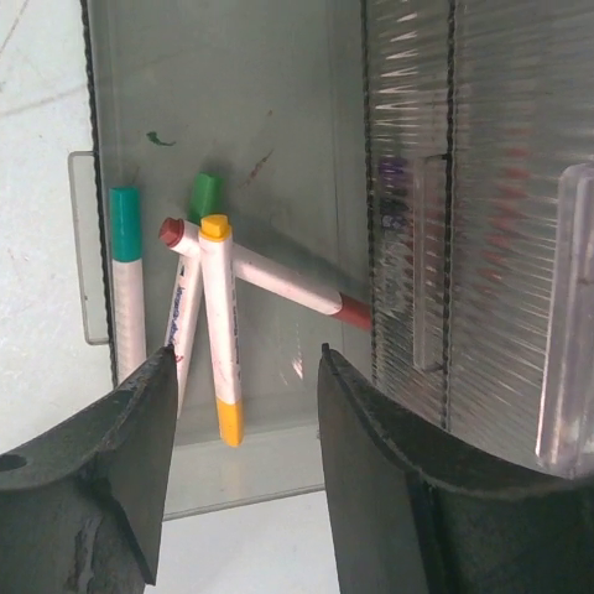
1. A hand reaching in from which edge of the photo is less likely to knock the green cap at (126, 234), right or left?
1) right
2) left
1)
2. Filling the blank in 'the yellow cap at (228, 411) is to the ___ of the green cap at (126, 234)', which word makes it true, left or right?
1) left
2) right
2)
3. If you pan a magnifier upward starting at the photo's bottom edge, which of the green cap at (126, 234) or the yellow cap at (228, 411) does it pass over first?
1) the green cap
2) the yellow cap
2)
